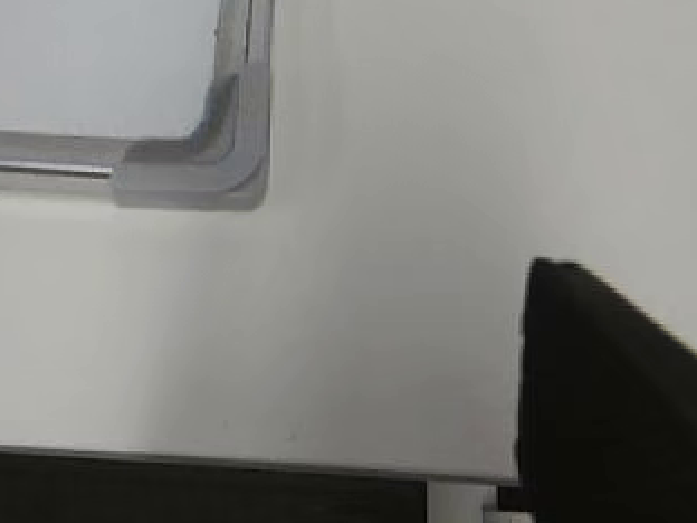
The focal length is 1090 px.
dist the spot at (465, 18) to the spot at (394, 445) (millimeters):
144
the spot at (394, 445) z distance from camera (millimeters):
324
the spot at (606, 79) range from camera (millimeters):
366
